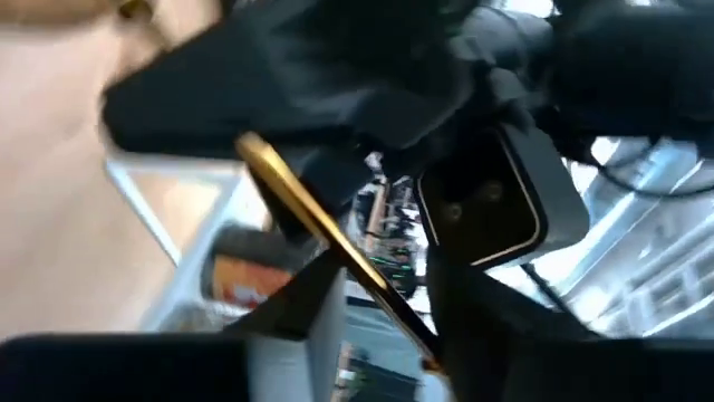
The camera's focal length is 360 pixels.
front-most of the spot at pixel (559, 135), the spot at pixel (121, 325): the spot at pixel (559, 135)
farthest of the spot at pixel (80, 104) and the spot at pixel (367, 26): the spot at pixel (80, 104)
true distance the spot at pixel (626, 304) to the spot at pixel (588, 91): 413.9 cm
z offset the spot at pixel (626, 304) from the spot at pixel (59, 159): 302.5 cm
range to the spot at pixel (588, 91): 16.1 cm
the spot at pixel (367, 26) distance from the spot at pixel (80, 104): 35.7 cm
